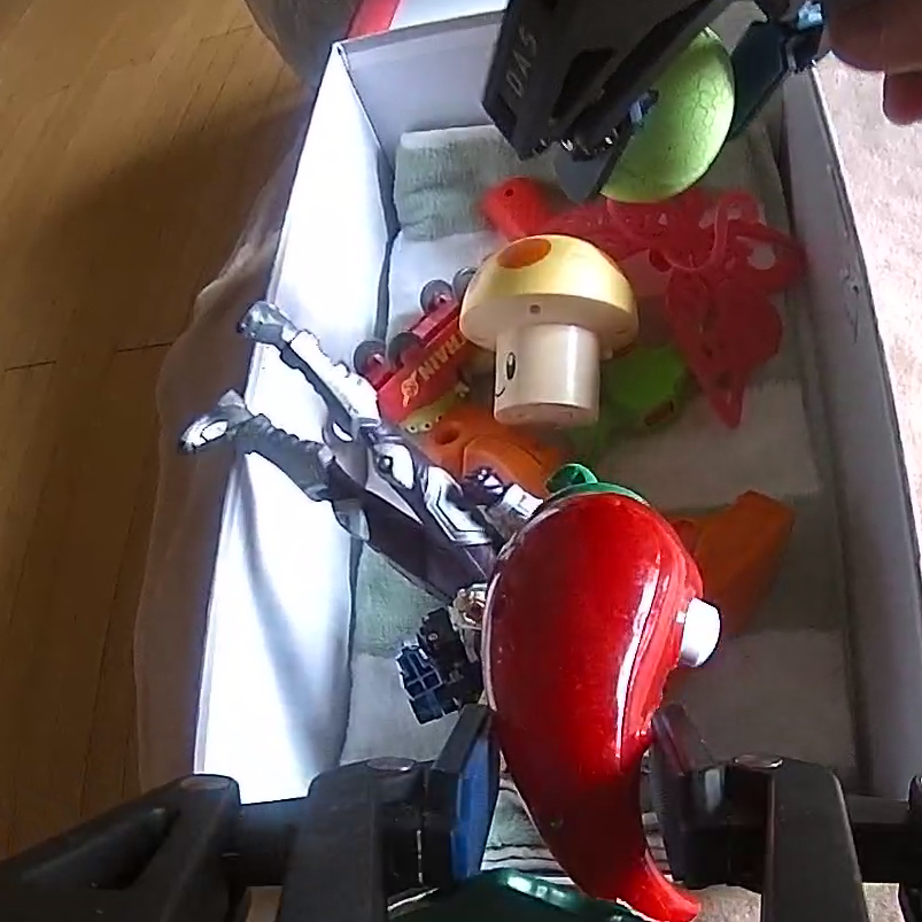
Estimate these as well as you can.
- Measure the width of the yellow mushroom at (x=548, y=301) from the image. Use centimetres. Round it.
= 5
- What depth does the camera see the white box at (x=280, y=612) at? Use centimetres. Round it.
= 27
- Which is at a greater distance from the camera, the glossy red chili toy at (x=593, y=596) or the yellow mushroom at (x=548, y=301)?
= yellow mushroom
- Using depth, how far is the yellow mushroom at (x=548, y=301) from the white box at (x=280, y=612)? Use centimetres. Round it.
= 14
